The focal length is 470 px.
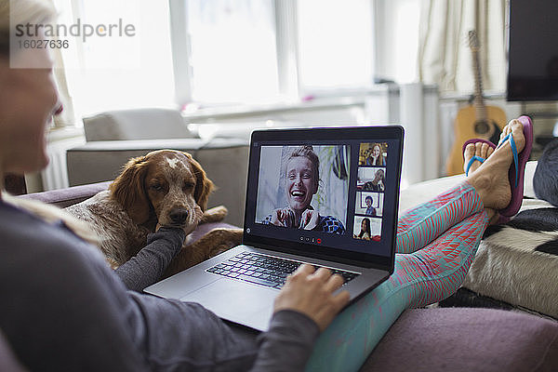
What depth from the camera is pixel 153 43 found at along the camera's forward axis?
11.4 ft

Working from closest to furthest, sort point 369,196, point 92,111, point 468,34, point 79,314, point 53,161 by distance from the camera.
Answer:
1. point 79,314
2. point 369,196
3. point 53,161
4. point 92,111
5. point 468,34

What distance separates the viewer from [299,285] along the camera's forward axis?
644 mm

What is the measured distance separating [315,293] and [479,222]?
729 mm

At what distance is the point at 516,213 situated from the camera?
1375 millimetres

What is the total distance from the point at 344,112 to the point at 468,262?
140 inches

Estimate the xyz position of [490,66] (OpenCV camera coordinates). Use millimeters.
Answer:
(1760, -994, 3896)

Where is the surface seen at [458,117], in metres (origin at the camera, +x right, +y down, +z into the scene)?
(1.39, -0.53, 3.63)

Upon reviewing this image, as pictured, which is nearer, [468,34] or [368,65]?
[468,34]

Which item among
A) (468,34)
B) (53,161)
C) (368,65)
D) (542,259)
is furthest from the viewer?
(368,65)

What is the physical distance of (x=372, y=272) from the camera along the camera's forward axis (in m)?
0.84

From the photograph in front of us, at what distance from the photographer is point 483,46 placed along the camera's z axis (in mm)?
3906

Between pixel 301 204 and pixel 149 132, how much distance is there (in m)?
1.76

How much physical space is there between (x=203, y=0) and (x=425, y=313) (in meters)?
3.49

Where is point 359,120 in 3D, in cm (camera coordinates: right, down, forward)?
(79, -64, 460)

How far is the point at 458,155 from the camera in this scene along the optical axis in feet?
11.7

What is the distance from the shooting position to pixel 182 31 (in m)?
3.63

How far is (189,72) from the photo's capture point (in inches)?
147

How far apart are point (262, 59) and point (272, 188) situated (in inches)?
134

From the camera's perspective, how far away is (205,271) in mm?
959

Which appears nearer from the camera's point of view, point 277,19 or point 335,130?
point 335,130

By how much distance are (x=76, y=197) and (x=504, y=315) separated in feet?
3.64

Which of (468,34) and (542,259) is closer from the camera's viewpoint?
(542,259)
